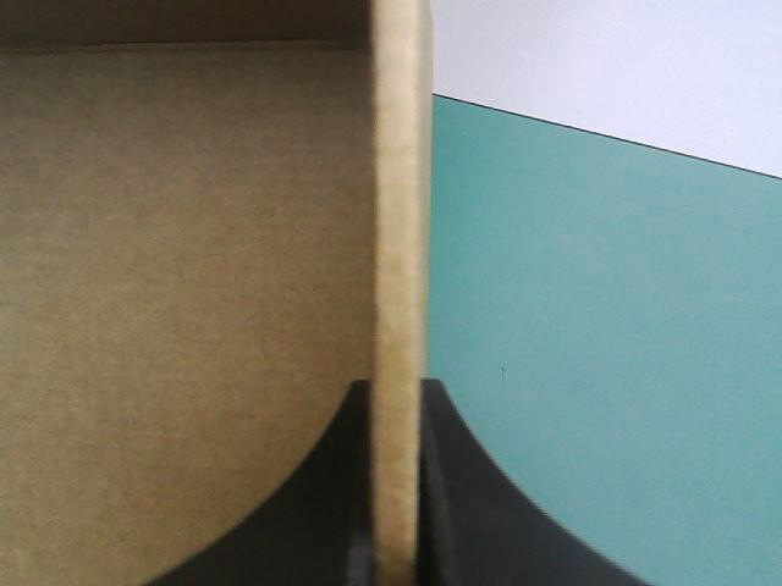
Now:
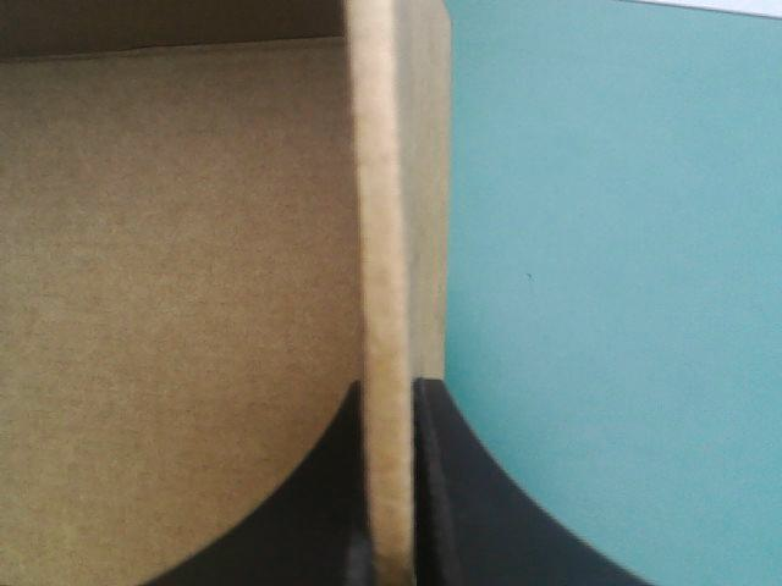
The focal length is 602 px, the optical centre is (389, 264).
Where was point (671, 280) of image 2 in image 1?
[617, 390]
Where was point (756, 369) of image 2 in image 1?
[685, 482]
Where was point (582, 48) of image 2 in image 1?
[561, 178]
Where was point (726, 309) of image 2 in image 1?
[663, 423]
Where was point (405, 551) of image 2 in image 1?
moved
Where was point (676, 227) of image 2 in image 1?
[626, 343]
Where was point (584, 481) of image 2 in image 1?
hidden
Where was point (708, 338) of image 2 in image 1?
[644, 448]
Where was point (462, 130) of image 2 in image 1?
[450, 233]
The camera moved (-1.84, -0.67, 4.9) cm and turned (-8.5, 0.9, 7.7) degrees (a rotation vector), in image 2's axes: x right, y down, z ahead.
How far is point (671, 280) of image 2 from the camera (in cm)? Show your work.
Match in image 1: (617, 390)
Lens distortion: small
With the camera's turn undone = (617, 390) rotated by (8.5, -0.9, -7.7) degrees = (611, 269)
Disparity in x = 611 - 671 = -60 px
Pixels from centre = 611 - 389 = 222 px
Depth = (focal length · move right - pixels from centre · move ahead) / disparity = (602 · (-1.84) - 222 · 4.9) / (-60) = (-1107.68 - 1087.8) / (-60) = -2195.48 / (-60) = 36.6 cm
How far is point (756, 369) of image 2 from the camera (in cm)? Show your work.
Match in image 1: (685, 482)
Lens distortion: small
With the camera's turn undone = (685, 482) rotated by (8.5, -0.9, -7.7) degrees = (682, 346)
Disparity in x = 682 - 756 = -74 px
Pixels from centre = 682 - 389 = 293 px
Depth = (focal length · move right - pixels from centre · move ahead) / disparity = (602 · (-1.84) - 293 · 4.9) / (-74) = (-1107.68 - 1435.7) / (-74) = -2543.38 / (-74) = 34.4 cm
